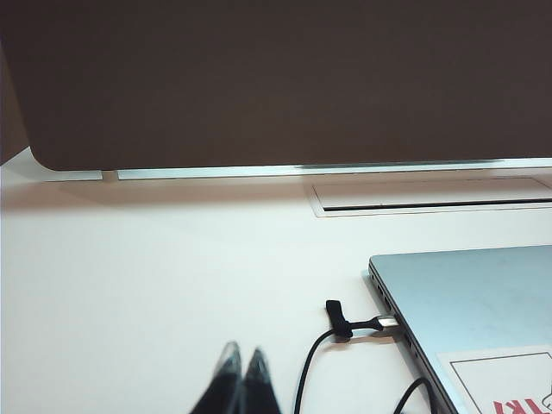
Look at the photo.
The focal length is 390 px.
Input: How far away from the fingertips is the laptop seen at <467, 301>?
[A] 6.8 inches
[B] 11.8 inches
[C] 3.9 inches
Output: B
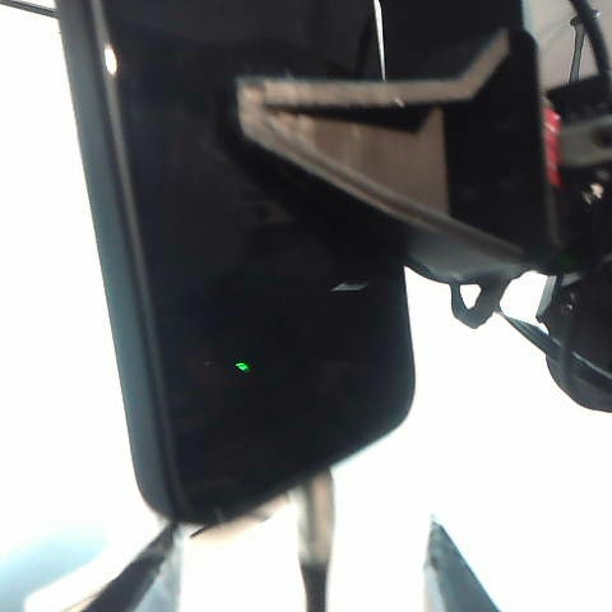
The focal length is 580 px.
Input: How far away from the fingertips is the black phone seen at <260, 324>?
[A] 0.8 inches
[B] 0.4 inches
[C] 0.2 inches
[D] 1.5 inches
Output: D
